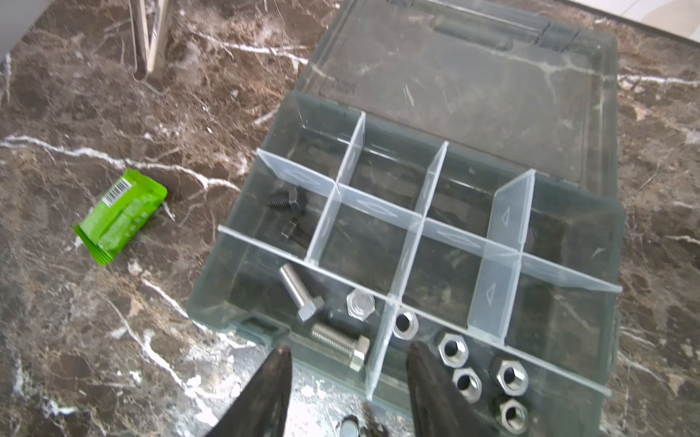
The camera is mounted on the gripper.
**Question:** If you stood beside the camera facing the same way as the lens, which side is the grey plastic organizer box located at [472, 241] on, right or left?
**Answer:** Right

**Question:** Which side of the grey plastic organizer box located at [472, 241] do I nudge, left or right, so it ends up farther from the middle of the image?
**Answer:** Left

